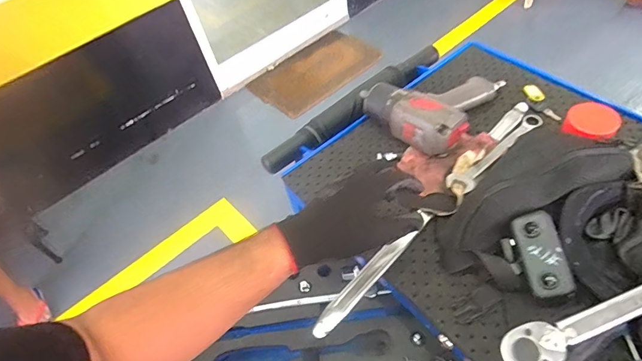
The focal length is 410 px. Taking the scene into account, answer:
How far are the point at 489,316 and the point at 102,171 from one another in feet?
6.901

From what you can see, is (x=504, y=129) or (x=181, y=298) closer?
(x=181, y=298)

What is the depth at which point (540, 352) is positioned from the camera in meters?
0.375

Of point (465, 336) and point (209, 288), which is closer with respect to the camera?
point (209, 288)

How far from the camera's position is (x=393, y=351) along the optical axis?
0.532 metres

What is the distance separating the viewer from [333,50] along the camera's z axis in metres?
2.467

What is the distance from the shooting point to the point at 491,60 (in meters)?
0.744

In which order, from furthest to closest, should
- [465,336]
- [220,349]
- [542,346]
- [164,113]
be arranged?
[164,113] → [220,349] → [465,336] → [542,346]

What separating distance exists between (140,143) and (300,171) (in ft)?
5.847

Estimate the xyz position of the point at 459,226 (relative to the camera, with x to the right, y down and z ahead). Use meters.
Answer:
(0.174, 0.058, 0.502)

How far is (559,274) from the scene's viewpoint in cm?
43.3

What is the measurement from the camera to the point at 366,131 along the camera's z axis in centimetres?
67.6

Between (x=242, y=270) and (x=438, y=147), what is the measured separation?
0.351 metres

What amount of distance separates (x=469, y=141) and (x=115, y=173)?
1.975m

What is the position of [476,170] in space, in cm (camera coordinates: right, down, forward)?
(21.7, -1.5, 56.4)

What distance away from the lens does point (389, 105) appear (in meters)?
0.628

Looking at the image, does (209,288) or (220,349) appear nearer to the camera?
(209,288)

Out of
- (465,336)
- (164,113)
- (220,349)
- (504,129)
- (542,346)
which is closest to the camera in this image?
(542,346)

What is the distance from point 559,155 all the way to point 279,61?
2.240m

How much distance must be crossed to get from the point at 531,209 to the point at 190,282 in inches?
15.42

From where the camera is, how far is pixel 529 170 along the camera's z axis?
0.495 metres

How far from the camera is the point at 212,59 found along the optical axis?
224.9cm

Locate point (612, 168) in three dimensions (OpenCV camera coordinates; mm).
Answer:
(357, -15, 487)
